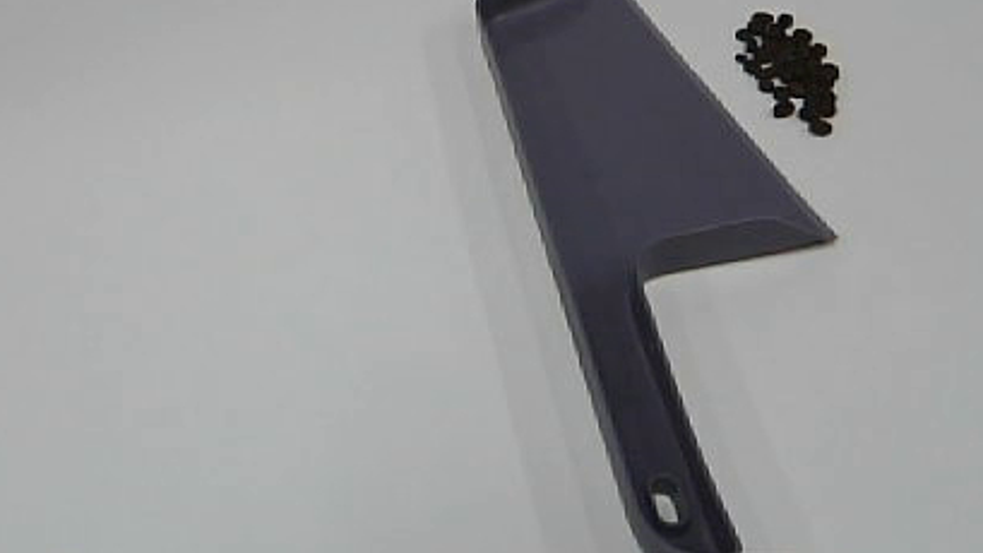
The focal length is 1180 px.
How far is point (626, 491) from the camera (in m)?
0.424
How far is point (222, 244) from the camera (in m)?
0.529
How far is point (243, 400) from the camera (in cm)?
46.9
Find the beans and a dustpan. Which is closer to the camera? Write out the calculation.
Beans: pixel (789, 68), depth ≈ 56.9 cm
Dustpan: pixel (635, 212), depth ≈ 51.5 cm
Compare the depths: 51.5 < 56.9
Answer: dustpan
